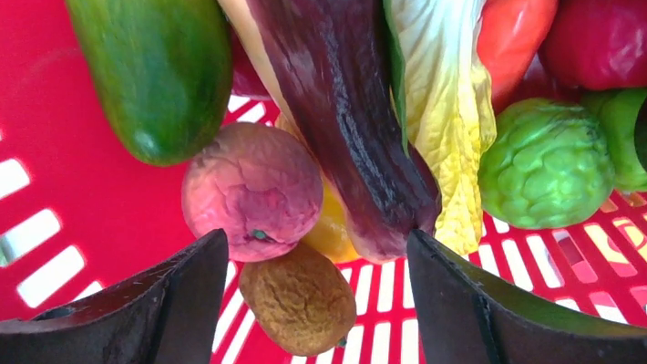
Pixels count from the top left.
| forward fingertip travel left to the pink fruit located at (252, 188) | 2.2 centimeters |
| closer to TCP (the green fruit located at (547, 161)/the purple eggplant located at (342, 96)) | the purple eggplant |
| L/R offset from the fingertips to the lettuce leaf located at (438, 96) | 5.6 centimeters to the right |
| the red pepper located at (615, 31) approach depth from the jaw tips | 9.0 centimeters |
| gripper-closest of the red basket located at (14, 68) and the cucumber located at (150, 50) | the cucumber |
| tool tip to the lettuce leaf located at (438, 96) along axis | 6.9 centimeters |
